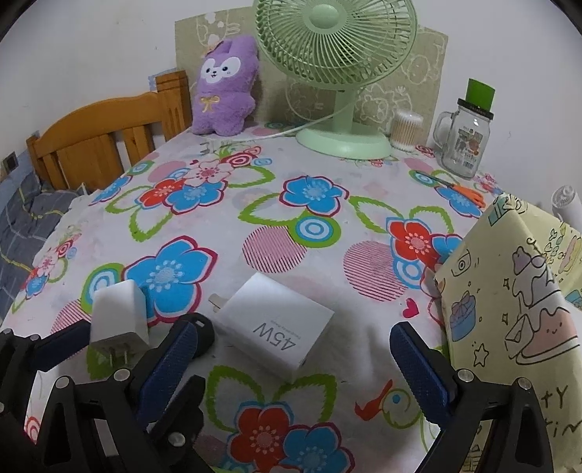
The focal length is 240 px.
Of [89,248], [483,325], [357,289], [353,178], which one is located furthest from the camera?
[353,178]

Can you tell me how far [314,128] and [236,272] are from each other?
31.8 centimetres

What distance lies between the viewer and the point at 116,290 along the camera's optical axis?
135 millimetres

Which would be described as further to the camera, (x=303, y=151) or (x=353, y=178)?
(x=303, y=151)

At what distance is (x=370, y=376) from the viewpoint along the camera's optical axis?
12.3 centimetres

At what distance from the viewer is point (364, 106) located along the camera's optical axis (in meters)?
0.45

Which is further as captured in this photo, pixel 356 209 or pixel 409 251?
pixel 356 209

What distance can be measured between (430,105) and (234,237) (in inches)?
19.54

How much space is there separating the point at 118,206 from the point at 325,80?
31.8 cm

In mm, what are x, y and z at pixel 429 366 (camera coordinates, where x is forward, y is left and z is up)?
(69, -51, -47)

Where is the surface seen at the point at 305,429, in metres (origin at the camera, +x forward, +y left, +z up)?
(0.099, -0.008, -0.103)

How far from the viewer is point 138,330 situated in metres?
0.12

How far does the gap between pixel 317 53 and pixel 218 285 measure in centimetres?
28.7

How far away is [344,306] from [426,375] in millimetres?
95

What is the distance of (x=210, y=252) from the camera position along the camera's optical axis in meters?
0.20

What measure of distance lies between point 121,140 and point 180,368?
0.75 meters

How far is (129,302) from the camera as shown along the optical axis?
0.13 metres

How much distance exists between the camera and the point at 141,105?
18.09 inches

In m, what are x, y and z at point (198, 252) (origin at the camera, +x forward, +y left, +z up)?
(0.197, 0.079, -0.012)

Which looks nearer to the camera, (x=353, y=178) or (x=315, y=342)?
(x=315, y=342)

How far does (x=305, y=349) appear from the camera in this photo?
11.2cm

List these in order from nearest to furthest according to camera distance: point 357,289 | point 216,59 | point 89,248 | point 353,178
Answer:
point 357,289 → point 89,248 → point 353,178 → point 216,59

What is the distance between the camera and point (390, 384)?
11.7cm
